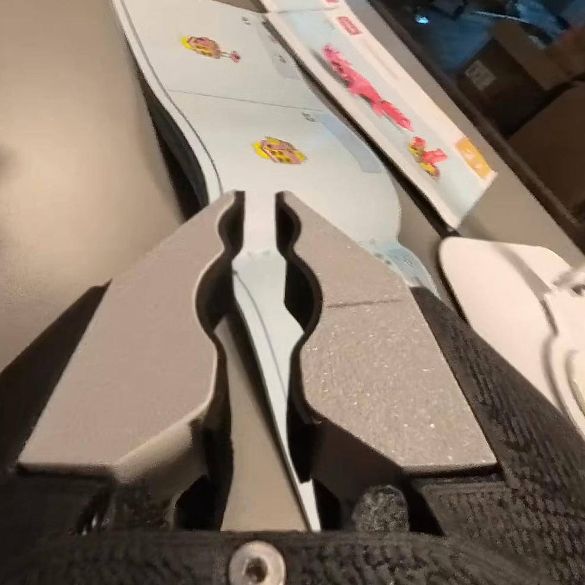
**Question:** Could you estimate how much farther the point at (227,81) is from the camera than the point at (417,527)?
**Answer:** Around 19.7 centimeters, I think.

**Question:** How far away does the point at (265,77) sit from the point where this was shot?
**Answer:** Depth: 28.7 centimeters.

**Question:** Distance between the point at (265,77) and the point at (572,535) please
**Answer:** That's roughly 28.3 centimeters.

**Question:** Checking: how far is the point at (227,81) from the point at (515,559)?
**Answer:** ~26.4 centimeters

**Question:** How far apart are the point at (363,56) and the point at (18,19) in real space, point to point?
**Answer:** Estimated: 26.2 centimeters.

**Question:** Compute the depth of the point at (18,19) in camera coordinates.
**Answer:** Looks like 19.9 centimeters.

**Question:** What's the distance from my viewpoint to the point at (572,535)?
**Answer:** The point at (572,535) sits about 6.3 centimeters away.

